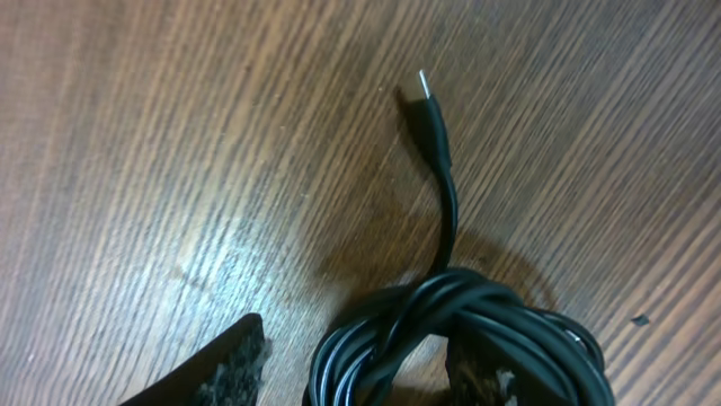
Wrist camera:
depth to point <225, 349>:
0.07 m
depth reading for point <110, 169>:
0.11 m
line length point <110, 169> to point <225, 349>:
0.08 m
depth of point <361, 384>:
0.11 m
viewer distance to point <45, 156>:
0.11 m
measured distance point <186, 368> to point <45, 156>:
0.09 m
